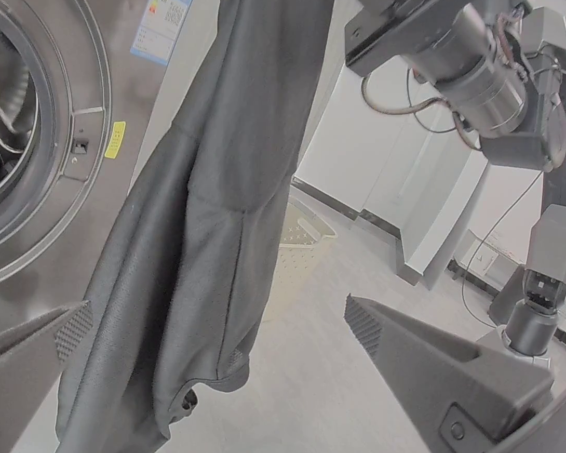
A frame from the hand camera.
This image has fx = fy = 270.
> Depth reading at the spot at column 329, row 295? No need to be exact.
Approx. 120 cm.
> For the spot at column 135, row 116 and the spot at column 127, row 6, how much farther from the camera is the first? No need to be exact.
Approx. 10 cm.
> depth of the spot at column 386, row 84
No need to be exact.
Approx. 217 cm.
